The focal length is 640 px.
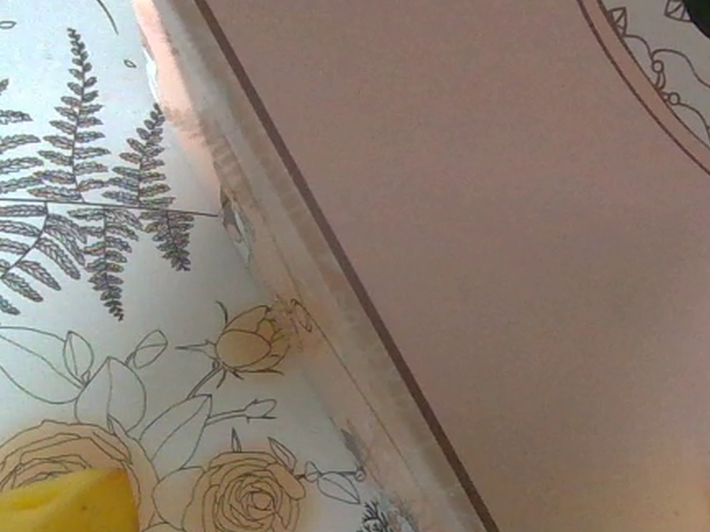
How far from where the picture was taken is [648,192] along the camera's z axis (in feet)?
0.329

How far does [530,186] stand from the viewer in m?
0.097

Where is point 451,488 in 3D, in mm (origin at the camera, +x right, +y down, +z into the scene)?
(13, 30, 85)

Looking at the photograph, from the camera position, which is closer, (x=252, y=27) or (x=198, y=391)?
(x=252, y=27)

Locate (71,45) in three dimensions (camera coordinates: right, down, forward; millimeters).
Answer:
(-75, -59, 175)

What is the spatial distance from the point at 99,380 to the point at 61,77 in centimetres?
7.9

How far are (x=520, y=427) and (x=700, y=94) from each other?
0.220 ft

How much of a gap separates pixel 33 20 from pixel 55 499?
0.138m

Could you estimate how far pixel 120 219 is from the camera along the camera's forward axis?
0.167m

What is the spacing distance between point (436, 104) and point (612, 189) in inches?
1.23

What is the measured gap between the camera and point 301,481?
161 millimetres

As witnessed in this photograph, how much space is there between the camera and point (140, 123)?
0.569 feet

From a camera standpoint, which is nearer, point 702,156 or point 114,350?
point 702,156

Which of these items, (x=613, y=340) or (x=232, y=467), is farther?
(x=232, y=467)

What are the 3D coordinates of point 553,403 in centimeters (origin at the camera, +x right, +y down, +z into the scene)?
(2.8, 2.0, 8.9)

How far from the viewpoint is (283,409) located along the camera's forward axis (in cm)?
16.4

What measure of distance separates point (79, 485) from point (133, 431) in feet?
0.211

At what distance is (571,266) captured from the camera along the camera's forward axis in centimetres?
9.5

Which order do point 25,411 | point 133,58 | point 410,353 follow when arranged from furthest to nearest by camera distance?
point 133,58, point 25,411, point 410,353

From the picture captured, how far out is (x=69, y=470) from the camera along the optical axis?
152 mm

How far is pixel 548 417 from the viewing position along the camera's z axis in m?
0.089

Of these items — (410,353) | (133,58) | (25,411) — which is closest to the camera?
(410,353)

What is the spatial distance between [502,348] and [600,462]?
0.021 metres
